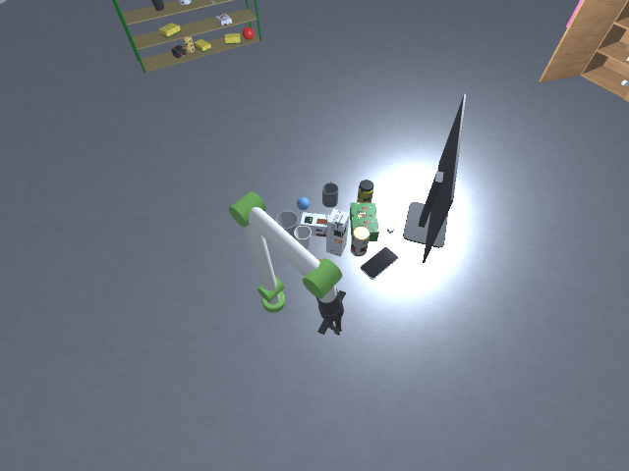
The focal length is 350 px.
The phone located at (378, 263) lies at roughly 1.4 metres from the camera.
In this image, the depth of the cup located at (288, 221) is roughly 1.5 metres.
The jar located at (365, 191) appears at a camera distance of 1.5 metres.
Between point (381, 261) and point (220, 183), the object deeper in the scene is point (220, 183).
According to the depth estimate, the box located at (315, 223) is 1.4 metres from the camera.
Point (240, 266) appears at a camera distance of 1.4 metres.
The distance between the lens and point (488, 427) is 1.1 metres.
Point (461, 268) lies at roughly 1.4 metres from the camera.
